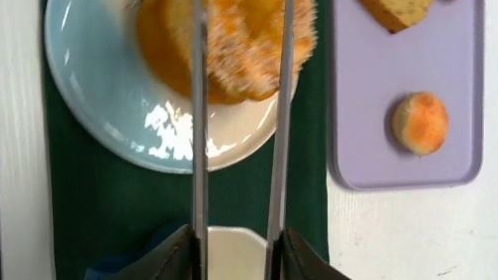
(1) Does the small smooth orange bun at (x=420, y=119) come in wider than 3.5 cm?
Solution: Yes.
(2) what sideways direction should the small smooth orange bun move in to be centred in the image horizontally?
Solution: Left.
